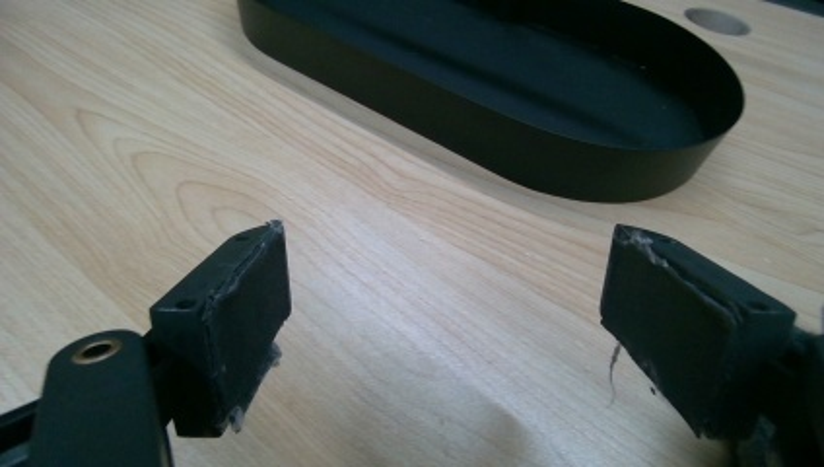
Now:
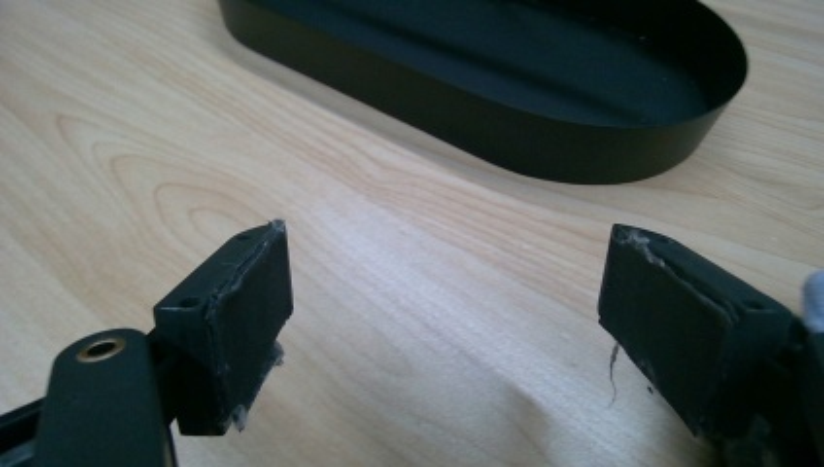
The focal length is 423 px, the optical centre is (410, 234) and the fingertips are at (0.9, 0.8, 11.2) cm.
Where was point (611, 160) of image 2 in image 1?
[616, 180]
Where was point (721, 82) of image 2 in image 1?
[719, 114]
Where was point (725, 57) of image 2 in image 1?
[722, 91]
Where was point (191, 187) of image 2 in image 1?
[213, 187]
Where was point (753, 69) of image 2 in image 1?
[748, 103]
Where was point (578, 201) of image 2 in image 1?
[587, 217]
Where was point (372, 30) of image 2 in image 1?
[388, 45]
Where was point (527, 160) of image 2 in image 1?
[539, 176]
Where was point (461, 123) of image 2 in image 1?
[478, 138]
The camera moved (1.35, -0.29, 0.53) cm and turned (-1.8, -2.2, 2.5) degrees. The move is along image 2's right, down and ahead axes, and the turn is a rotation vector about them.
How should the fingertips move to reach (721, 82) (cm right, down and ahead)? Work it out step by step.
Same point in image 1: (719, 114)
Lens distortion: small
With the camera's turn undone = (719, 114) rotated by (1.8, 2.2, -2.5) degrees = (742, 81)
Disparity in x = 742 - 721 = 21 px
Pixels from centre = 742 - 410 = 332 px
Depth = (focal length × move right - pixels from centre × move ahead) / disparity = (423 × 1.35 - 332 × 0.53) / 21 = (571.05 - 175.96) / 21 = 395.09 / 21 = 18.8 cm
Right of the camera ≈ 14.0 cm
Down from the camera ≈ -6.8 cm
From the fingertips = (right, down, depth) - fingertips = (14.0, -6.8, 18.8) - (0.9, 0.8, 11.2) = (13.1, -7.6, 7.6) cm
Between the fingers? no
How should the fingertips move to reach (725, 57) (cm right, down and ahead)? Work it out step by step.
Same point in image 1: (722, 91)
Lens distortion: small
With the camera's turn undone = (722, 91) rotated by (1.8, 2.2, -2.5) degrees = (745, 57)
Disparity in x = 745 - 725 = 20 px
Pixels from centre = 745 - 410 = 335 px
Depth = (focal length × move right - pixels from centre × move ahead) / disparity = (423 × 1.35 - 335 × 0.53) / 20 = (571.05 - 177.55) / 20 = 393.5 / 20 = 19.7 cm
Right of the camera ≈ 14.9 cm
Down from the camera ≈ -8.3 cm
From the fingertips = (right, down, depth) - fingertips = (14.9, -8.3, 19.7) - (0.9, 0.8, 11.2) = (14.0, -9.1, 8.5) cm
Between the fingers? no
